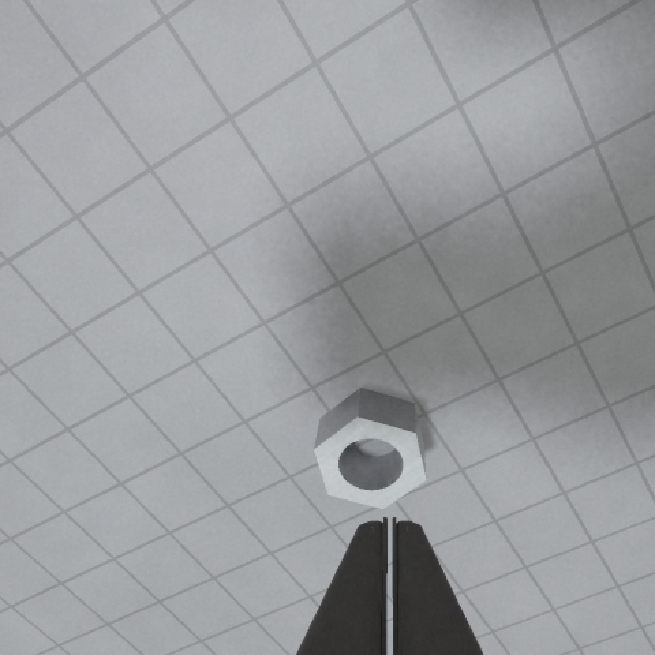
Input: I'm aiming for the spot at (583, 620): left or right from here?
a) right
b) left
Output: a
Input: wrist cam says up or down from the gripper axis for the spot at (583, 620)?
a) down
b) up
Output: a
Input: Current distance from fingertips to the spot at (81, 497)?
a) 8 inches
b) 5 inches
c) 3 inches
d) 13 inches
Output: b
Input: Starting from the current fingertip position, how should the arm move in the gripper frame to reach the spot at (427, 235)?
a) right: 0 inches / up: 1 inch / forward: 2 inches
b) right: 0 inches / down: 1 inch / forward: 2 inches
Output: a
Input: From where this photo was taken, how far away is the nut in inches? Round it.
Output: 6 inches
